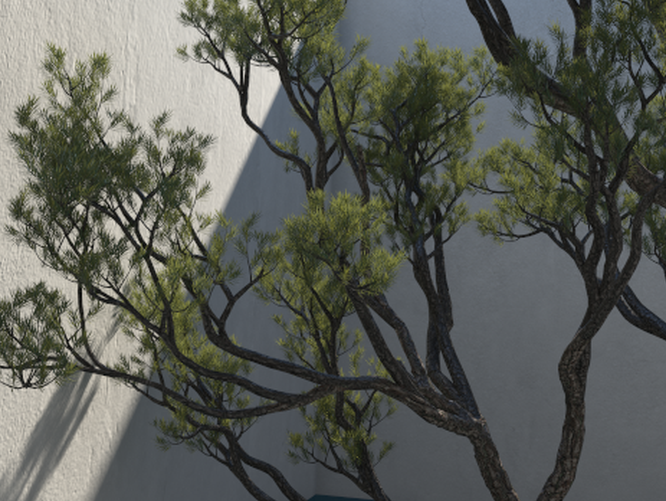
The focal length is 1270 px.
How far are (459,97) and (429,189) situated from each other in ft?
0.99

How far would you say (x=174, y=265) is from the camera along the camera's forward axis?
98.8 inches

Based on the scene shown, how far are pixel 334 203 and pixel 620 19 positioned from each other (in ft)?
2.41

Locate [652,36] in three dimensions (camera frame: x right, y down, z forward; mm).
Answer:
(674, -452, 2694)

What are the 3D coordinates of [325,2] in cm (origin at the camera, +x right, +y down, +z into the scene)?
(-2, -51, 260)

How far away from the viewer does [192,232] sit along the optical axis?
111 inches

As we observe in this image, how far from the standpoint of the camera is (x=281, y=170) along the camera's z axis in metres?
5.40

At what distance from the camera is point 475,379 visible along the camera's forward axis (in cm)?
618

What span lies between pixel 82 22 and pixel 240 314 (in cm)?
181

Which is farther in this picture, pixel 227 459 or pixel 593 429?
pixel 593 429

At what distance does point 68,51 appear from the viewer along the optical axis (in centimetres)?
328

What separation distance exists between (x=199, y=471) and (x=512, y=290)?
221cm

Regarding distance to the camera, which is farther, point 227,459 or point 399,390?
point 227,459

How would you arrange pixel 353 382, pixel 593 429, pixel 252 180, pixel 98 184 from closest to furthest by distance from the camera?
pixel 98 184, pixel 353 382, pixel 252 180, pixel 593 429

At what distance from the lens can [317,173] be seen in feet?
9.43

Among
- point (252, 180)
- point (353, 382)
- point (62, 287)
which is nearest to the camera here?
point (353, 382)

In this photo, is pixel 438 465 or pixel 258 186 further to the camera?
pixel 438 465

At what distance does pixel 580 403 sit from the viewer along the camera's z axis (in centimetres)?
308

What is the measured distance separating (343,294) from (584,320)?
0.76 m

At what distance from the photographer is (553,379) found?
6.11 meters

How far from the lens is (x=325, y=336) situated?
11.6 feet

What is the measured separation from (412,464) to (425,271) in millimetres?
2885

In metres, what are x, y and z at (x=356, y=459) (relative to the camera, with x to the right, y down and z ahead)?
(0.06, 0.57, 3.48)
